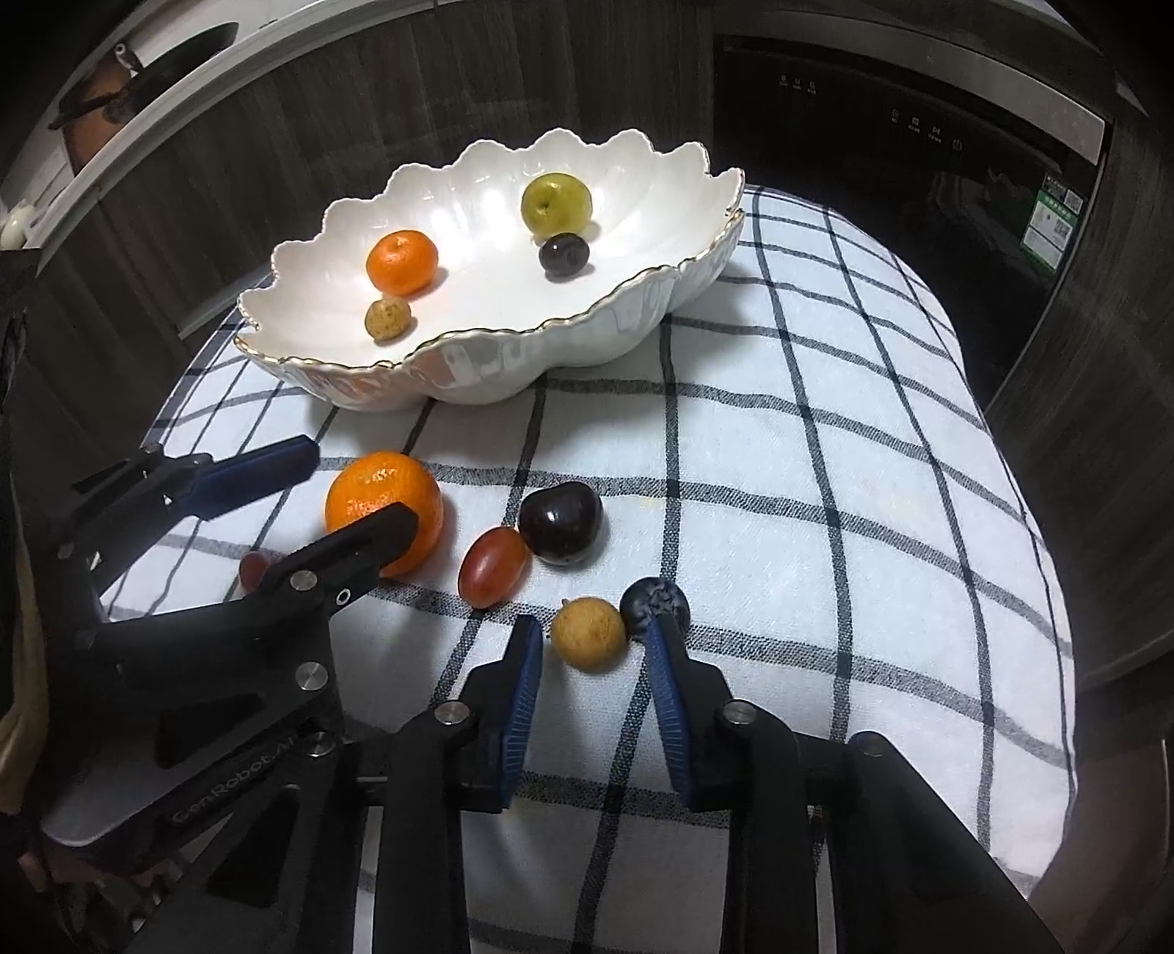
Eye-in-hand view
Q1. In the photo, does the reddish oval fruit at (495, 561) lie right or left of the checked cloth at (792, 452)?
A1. Left.

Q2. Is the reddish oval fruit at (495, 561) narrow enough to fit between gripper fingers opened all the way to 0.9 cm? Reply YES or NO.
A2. NO.

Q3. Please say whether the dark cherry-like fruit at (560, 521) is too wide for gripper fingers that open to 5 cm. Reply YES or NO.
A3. NO.

